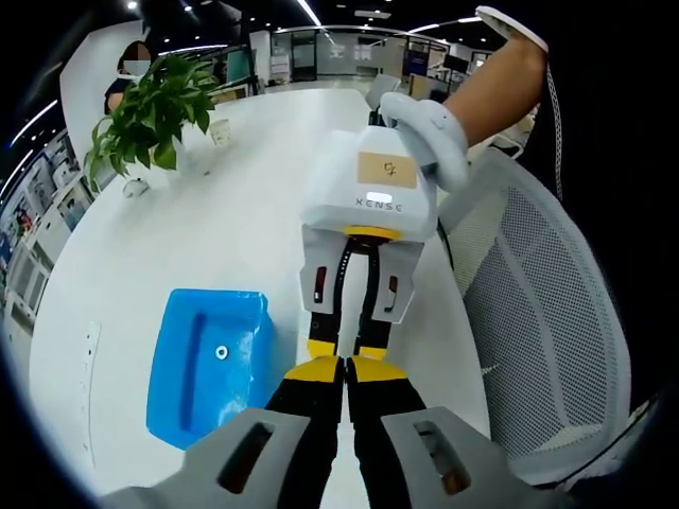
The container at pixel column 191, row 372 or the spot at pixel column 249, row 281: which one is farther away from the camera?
I think the spot at pixel column 249, row 281.
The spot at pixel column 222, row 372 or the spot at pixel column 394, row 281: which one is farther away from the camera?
I think the spot at pixel column 222, row 372.
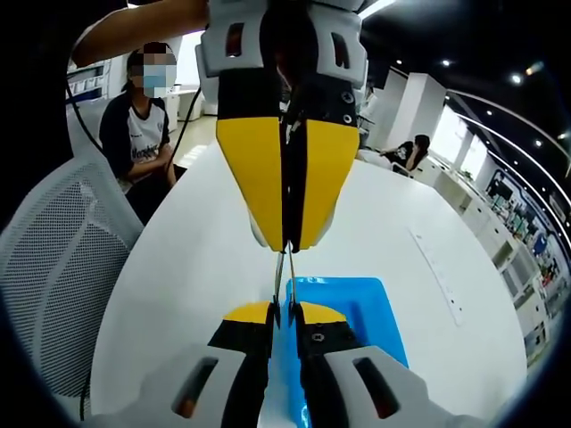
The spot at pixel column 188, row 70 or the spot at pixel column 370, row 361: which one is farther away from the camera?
I think the spot at pixel column 188, row 70.
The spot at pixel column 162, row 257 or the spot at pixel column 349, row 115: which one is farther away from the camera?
I think the spot at pixel column 162, row 257.
